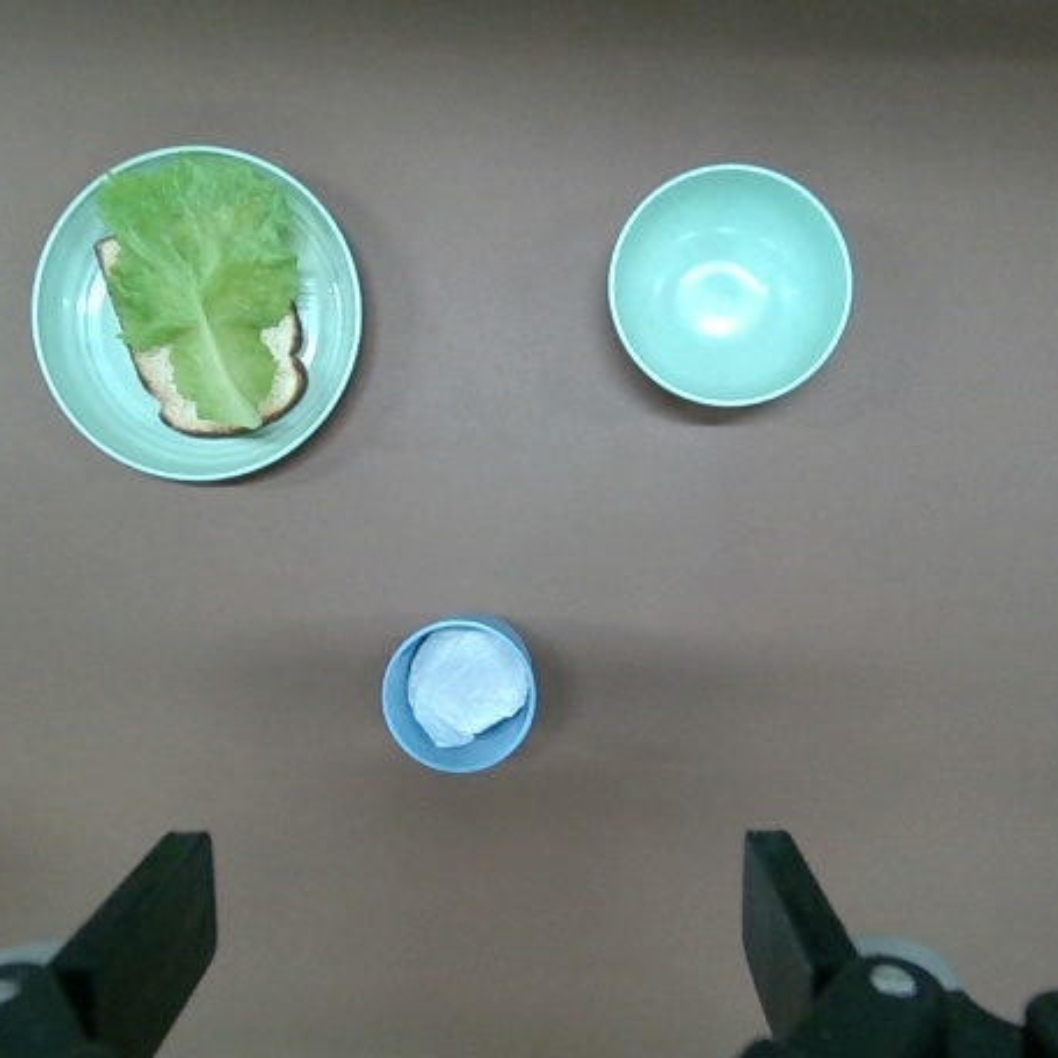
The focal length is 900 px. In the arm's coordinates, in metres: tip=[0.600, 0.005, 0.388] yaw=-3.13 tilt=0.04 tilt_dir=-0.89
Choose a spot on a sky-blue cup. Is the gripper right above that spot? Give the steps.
Sky-blue cup: at (502, 738)
Going straight down, the gripper lands at: (540, 577)
Error right in the picture ≈ -0.021 m
Error up in the picture ≈ -0.078 m
Picture right, in the arm's axes = (cos(yaw), sin(yaw)) = (cos(-3.13), sin(-3.13)) = (-1.000, -0.012)
Picture up, in the arm's axes = (-sin(yaw), cos(yaw)) = (0.012, -1.000)
Move = error right × picture right + error up × picture up = -0.021 × (-1.000, -0.012) + (-0.078) × (0.012, -1.000) = (0.020, 0.078) m
Target = tip + move = (0.600, 0.005) + (0.020, 0.078) = (0.620, 0.083) m
Distance to move = √(0.020² + 0.078²) = 0.081 m
Lined up (within 0.02 m)? 0.081 ≥ 0.02, so no
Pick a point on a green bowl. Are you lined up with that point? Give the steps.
Green bowl: at (729, 270)
Going straight down, the gripper lands at: (540, 577)
Error right in the picture ≈ 0.116 m
Error up in the picture ≈ 0.183 m
Picture right, in the arm's axes = (cos(yaw), sin(yaw)) = (cos(-3.13), sin(-3.13)) = (-1.000, -0.012)
Picture up, in the arm's axes = (-sin(yaw), cos(yaw)) = (0.012, -1.000)
Move = error right × picture right + error up × picture up = 0.116 × (-1.000, -0.012) + 0.183 × (0.012, -1.000) = (-0.114, -0.184) m
Target = tip + move = (0.600, 0.005) + (-0.114, -0.184) = (0.486, -0.179) m
Distance to move = √((-0.114)² + (-0.184)²) = 0.216 m
Lined up (within 0.02 m)? 0.216 ≥ 0.02, so no
